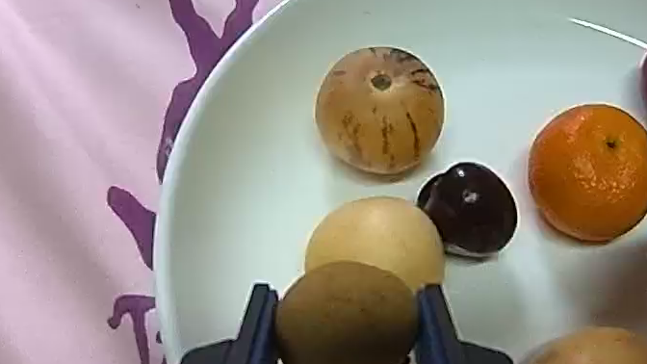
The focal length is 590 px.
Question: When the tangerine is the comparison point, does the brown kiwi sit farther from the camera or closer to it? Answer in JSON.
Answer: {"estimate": "closer"}

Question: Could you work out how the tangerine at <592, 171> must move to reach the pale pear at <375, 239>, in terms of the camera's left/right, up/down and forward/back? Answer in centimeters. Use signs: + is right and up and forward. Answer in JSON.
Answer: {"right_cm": -6.8, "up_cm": -1.7, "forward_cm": -1.7}

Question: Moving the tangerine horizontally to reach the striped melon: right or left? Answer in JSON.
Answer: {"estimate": "left"}

